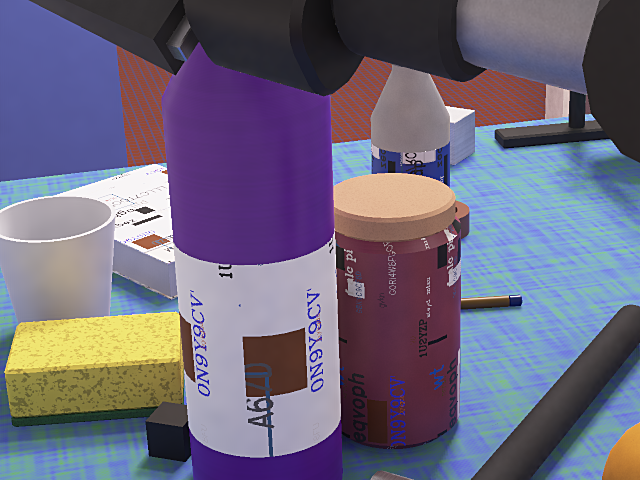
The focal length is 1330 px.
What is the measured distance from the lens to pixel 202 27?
17.75 inches

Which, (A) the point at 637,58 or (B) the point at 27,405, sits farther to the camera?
(B) the point at 27,405

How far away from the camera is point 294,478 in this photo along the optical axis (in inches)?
29.07

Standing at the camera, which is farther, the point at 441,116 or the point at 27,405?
the point at 441,116

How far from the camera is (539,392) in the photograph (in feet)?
2.833

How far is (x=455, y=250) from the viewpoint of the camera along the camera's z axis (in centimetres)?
77.3

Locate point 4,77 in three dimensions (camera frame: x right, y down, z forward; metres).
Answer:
(-0.755, -0.389, 3.187)

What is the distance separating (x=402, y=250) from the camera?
2.463 feet

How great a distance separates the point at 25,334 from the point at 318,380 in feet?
0.803

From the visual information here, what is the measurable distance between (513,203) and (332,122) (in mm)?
2899

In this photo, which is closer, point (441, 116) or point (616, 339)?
point (616, 339)

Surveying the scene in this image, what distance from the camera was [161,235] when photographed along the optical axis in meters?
1.052

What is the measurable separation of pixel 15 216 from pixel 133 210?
0.157 metres

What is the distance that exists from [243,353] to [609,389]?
281 mm

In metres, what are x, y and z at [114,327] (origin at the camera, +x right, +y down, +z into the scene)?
(-0.136, 0.058, 0.881)

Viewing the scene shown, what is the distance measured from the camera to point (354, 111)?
4144 mm

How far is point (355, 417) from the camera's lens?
0.800 metres

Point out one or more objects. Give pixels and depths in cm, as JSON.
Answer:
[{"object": "jar", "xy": [398, 308], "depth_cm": 76.3}, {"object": "sponge", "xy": [94, 368], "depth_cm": 83.4}]
